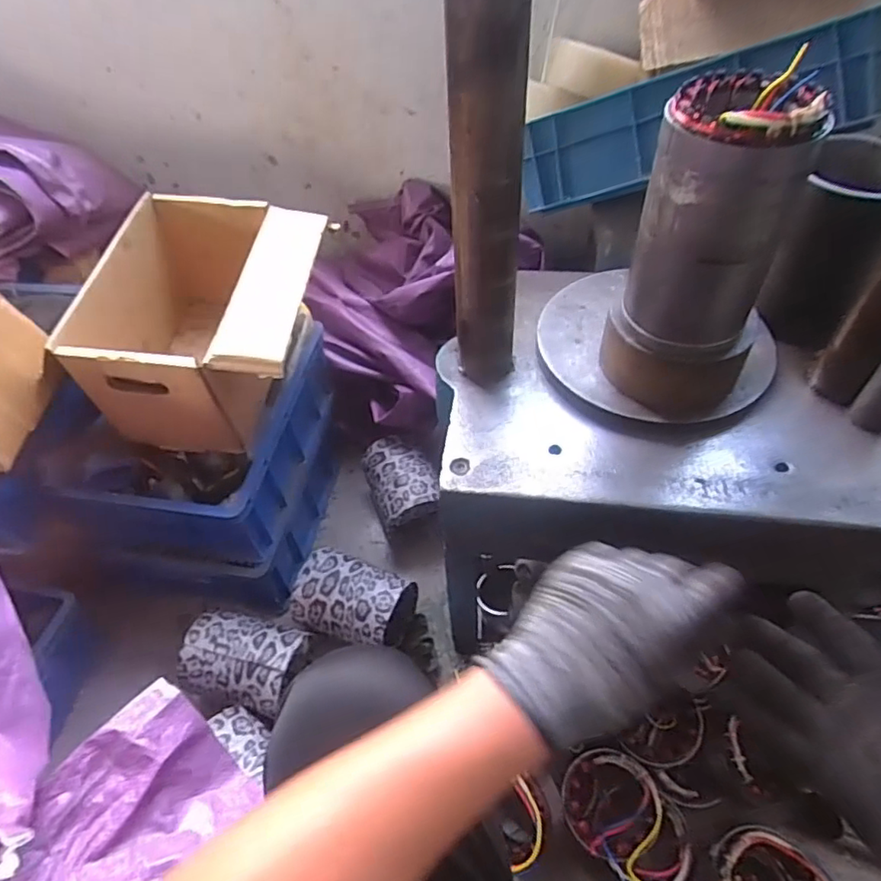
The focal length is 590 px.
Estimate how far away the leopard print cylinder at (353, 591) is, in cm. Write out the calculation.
Edge pixels: (294, 580), (410, 623)
Physical size ≈ 19.4 cm
Size in the image = √((410 − 294)² + (623 − 580)²) = 124 px
Distance from the camera = focal length × physical size / size in the image = 590 × 19.4 / 124 = 92.3 cm
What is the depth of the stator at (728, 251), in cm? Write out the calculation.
Edge pixels: (804, 43), (667, 421)
Physical size ≈ 38.3 cm
Size in the image = √((804 − 667)² + (421 − 43)²) = 402 px
Distance from the camera = focal length × physical size / size in the image = 590 × 38.3 / 402 = 56.2 cm
